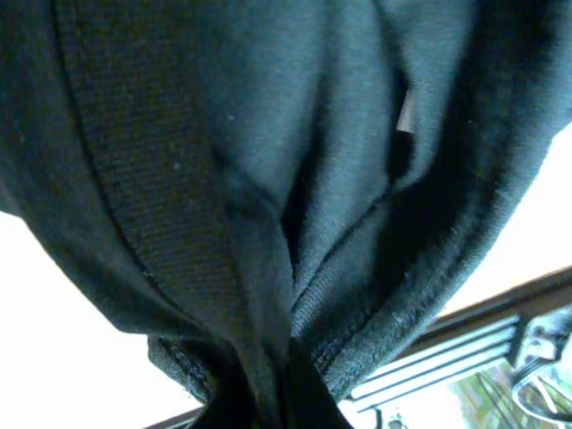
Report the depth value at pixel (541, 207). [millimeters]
237 mm
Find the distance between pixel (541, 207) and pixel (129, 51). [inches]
10 in
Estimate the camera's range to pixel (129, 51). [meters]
0.09 m
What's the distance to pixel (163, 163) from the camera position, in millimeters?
97 mm
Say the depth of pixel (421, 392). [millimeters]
293 mm
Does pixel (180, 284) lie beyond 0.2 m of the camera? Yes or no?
no
